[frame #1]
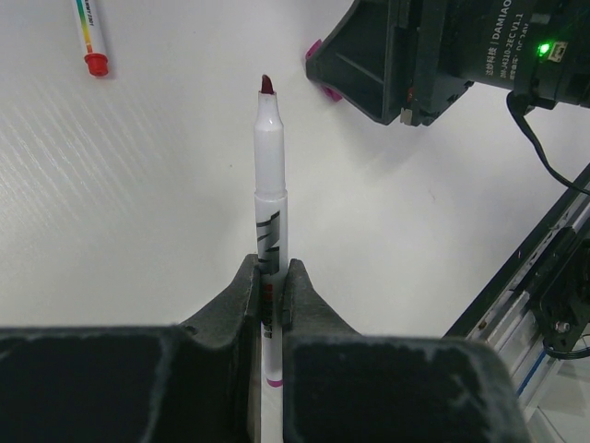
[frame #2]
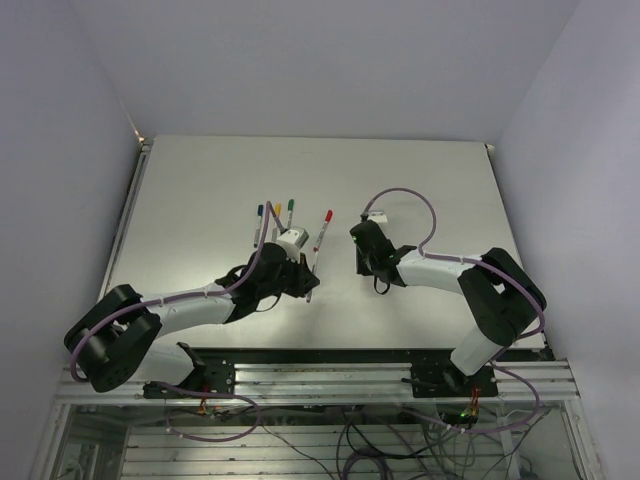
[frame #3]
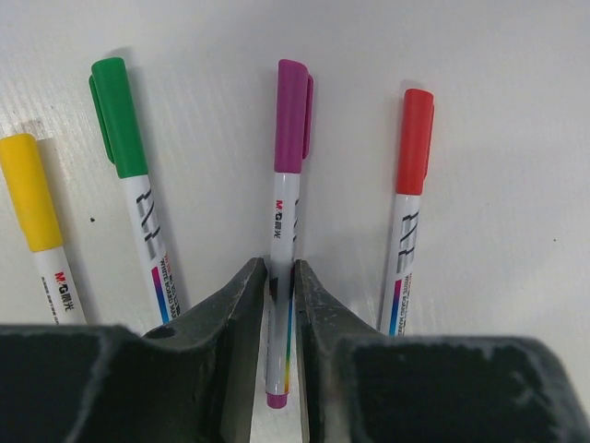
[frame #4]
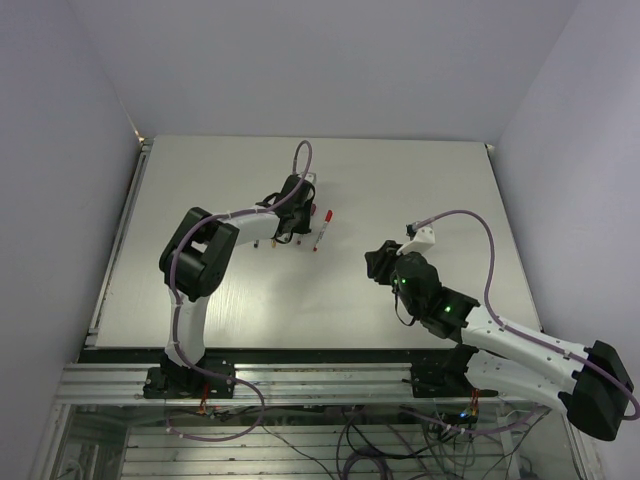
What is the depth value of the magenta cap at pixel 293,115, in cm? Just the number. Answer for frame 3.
13.7

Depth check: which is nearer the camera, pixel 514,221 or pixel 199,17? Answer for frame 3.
pixel 199,17

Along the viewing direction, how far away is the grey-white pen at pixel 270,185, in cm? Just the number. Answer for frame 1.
10.2

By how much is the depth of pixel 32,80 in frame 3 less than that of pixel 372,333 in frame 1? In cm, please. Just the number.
12.2

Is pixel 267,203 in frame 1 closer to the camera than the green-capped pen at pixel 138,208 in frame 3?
Yes.

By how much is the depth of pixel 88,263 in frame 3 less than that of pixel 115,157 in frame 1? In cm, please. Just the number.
4.4

